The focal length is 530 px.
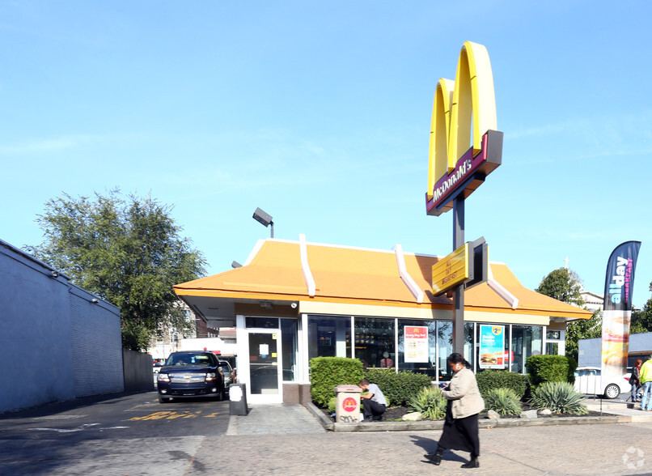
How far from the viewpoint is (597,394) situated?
21234mm

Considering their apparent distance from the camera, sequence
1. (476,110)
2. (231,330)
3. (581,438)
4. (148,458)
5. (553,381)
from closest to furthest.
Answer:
(148,458) → (581,438) → (476,110) → (553,381) → (231,330)

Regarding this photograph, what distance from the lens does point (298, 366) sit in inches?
634

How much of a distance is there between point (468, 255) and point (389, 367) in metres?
4.67

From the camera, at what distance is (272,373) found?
1611 cm

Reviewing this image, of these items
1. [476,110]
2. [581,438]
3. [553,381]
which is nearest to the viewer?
[581,438]

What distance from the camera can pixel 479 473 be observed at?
23.5 feet

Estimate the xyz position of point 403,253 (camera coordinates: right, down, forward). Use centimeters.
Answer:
(277, 57, 1909)

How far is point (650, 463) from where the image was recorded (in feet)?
25.6

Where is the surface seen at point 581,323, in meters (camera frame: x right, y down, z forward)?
(22.53, 7.53, 47.00)

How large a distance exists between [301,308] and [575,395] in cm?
755

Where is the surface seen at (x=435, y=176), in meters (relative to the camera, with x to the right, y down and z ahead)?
(3.37, -1.88, 16.39)

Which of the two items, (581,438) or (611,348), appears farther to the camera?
(611,348)

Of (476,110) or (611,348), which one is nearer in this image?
(476,110)

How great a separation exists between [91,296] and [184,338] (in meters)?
23.3

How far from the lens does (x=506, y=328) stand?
59.0 feet

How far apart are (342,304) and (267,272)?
8.36 feet

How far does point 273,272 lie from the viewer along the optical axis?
16.6 metres

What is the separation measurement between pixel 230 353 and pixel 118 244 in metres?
19.6

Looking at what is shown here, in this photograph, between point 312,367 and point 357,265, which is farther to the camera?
point 357,265

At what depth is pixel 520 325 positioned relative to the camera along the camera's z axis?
1816 cm

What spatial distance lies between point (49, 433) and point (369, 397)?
21.3 feet

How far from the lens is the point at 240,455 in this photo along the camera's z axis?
26.4ft
